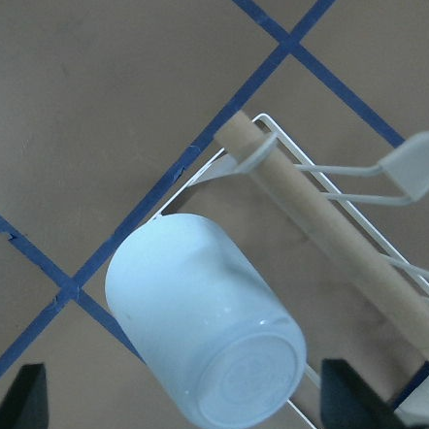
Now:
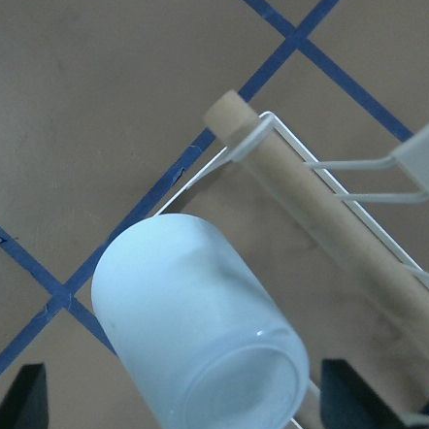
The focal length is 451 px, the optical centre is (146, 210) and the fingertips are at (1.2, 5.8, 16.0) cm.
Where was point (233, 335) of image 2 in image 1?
[240, 324]
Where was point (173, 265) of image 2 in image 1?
[183, 262]
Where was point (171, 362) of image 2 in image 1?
[184, 350]
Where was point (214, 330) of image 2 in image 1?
[223, 320]
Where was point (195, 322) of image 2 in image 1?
[205, 314]
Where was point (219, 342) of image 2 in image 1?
[228, 331]
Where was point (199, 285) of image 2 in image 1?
[208, 281]
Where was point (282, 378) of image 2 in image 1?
[283, 361]
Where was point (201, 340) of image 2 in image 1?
[211, 330]
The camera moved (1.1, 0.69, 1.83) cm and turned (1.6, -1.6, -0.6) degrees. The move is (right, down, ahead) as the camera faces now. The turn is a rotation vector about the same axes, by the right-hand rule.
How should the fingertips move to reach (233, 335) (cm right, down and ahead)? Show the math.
Match in image 1: (240, 324)
Lens distortion: small
Corrected for the turn = (240, 324) rotated by (-1.6, 1.6, 0.6) degrees = (253, 339)
Disparity in x = 253 - 233 = 20 px
Pixels from centre = 253 - 146 = 107 px
Depth = (focal length * move right - pixels from centre * move ahead) / disparity = (451 * 1.1 - 107 * 1.83) / 20 = (496.1 - 195.81) / 20 = 300.29 / 20 = 15.0 cm
Right of the camera = (x - centre x) * depth / focal length = (233 - 146) * 15.0 / 451 = 2.9 cm
Down from the camera = (y - centre y) * depth / focal length = (335 - 210) * 15.0 / 451 = 4.2 cm
From the fingertips = (right, down, depth) - fingertips = (2.9, 4.2, 15.0) - (1.2, 5.8, 16.0) = (1.7, -1.6, -1.0) cm
Would closing now pinch that exact spot? maybe
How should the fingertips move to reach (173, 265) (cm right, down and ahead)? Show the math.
Match in image 1: (183, 262)
Lens distortion: small
Corrected for the turn = (183, 262) rotated by (-1.6, 1.6, 0.6) degrees = (195, 275)
Disparity in x = 195 - 173 = 22 px
Pixels from centre = 195 - 146 = 49 px
Depth = (focal length * move right - pixels from centre * move ahead) / disparity = (451 * 1.1 - 49 * 1.83) / 22 = (496.1 - 89.67) / 22 = 406.43 / 22 = 18.5 cm
Right of the camera = (x - centre x) * depth / focal length = (173 - 146) * 18.5 / 451 = 1.1 cm
Down from the camera = (y - centre y) * depth / focal length = (265 - 210) * 18.5 / 451 = 2.3 cm
From the fingertips = (right, down, depth) - fingertips = (1.1, 2.3, 18.5) - (1.2, 5.8, 16.0) = (-0.1, -3.5, 2.5) cm
Would closing now pinch that exact spot? no
